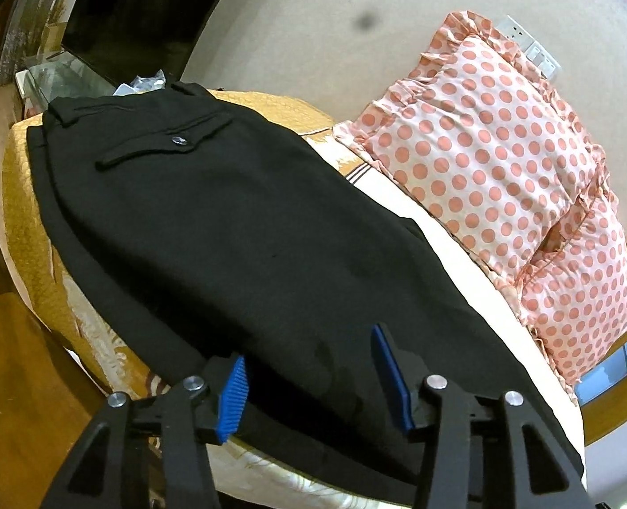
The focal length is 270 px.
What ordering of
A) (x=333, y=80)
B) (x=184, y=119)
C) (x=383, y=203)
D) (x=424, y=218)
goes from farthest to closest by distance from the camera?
(x=333, y=80) > (x=424, y=218) > (x=383, y=203) > (x=184, y=119)

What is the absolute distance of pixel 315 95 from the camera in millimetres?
594

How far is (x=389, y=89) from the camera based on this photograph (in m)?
0.485

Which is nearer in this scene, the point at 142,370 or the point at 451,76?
the point at 142,370

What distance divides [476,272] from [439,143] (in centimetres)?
24.2

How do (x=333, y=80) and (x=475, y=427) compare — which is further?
(x=333, y=80)

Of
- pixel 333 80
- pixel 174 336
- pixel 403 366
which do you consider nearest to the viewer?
pixel 403 366

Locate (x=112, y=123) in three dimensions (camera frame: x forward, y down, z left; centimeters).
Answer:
(14.0, -9.6, 14.4)

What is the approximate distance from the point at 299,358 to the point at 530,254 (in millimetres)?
577

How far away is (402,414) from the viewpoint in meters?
0.064

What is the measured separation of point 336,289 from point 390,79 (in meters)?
0.575

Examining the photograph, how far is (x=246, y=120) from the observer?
0.750 feet

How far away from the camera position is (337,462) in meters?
0.098

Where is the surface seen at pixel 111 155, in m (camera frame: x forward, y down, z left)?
(0.123, -0.060, 0.121)

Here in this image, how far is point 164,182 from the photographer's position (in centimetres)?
13.7

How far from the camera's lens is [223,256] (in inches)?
4.96

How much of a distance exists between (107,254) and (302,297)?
10.1cm

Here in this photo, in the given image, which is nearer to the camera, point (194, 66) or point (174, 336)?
point (174, 336)

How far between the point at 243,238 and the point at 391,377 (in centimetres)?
10.0

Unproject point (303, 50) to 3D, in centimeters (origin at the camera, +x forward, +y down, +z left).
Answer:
(54.7, -51.4, 2.6)

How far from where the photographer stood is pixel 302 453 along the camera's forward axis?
0.312 ft

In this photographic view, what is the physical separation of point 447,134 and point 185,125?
16.99 inches

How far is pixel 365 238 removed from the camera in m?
0.200
